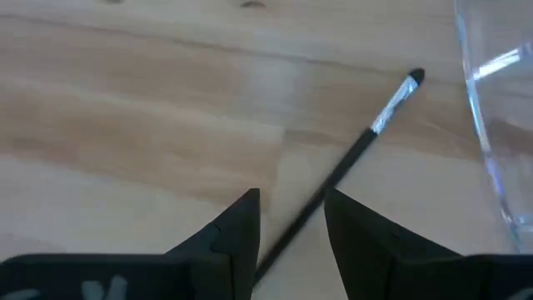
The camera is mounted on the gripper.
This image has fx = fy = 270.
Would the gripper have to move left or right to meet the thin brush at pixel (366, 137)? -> right
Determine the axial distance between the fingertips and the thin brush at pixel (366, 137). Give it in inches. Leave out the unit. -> 1.0
